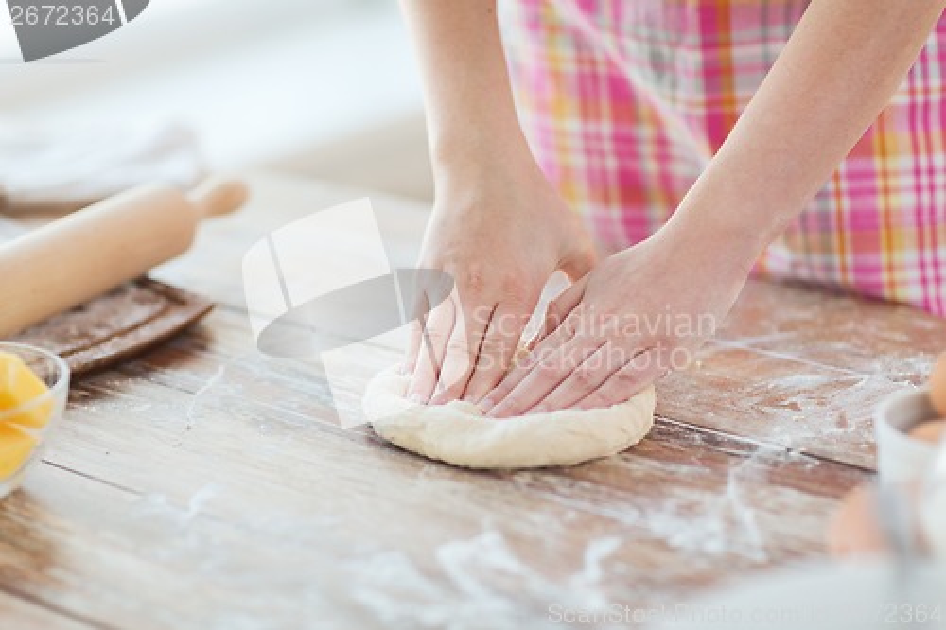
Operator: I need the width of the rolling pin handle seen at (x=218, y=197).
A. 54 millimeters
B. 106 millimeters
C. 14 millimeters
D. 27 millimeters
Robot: D
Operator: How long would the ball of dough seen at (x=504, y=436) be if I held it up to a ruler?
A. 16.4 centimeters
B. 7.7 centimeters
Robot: A
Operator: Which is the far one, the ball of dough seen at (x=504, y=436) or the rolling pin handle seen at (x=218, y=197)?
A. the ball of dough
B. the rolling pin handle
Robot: B
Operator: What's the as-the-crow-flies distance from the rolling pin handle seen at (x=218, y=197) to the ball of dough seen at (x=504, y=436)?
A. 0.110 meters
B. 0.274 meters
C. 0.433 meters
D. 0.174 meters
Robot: C
